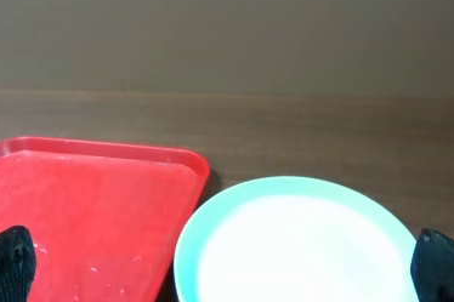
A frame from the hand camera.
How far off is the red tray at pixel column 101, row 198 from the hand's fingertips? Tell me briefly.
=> Something like 13in.
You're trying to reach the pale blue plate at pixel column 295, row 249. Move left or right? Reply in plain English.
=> Right for the pale blue plate at pixel column 295, row 249.
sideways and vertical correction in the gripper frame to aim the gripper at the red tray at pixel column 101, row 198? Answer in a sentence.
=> It's 5in left and 7in down.
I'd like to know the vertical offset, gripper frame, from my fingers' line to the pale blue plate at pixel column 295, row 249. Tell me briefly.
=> Estimate: 7in down.
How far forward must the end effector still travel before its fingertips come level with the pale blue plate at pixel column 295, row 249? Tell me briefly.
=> Looks like 7in.
